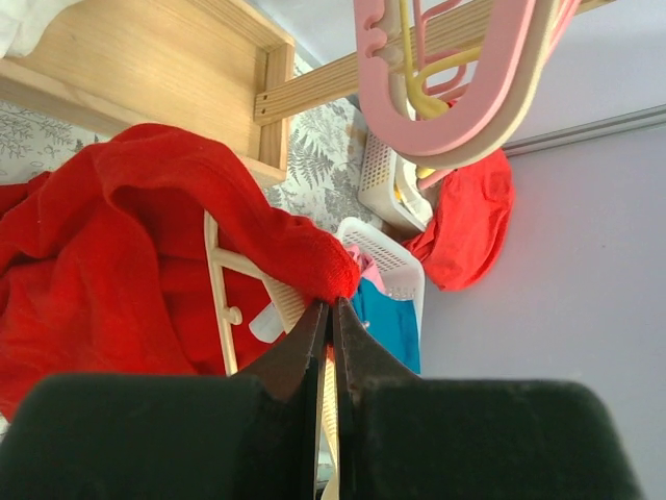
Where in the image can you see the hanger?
(218, 302)

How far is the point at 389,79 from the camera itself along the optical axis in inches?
8.39

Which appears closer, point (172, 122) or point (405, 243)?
point (172, 122)

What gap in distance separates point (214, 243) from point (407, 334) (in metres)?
0.598

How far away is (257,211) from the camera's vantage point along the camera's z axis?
15.6cm

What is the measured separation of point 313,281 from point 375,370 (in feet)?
0.213

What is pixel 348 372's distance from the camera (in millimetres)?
81

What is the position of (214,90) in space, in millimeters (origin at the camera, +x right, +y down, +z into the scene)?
(-170, -232, 563)

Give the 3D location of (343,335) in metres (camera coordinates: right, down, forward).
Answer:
(0.002, 0.020, 0.103)

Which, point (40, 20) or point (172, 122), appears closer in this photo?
point (40, 20)

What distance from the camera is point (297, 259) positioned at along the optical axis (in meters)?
0.147

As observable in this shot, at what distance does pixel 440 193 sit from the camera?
0.769 m

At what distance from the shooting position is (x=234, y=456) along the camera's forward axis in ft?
0.101

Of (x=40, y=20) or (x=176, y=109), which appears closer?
(x=40, y=20)

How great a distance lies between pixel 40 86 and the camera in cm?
36.2

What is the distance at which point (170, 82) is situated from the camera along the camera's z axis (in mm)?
511

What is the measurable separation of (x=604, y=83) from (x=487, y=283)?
1.489 ft

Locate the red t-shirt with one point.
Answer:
(125, 250)

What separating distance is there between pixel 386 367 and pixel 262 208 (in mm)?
93
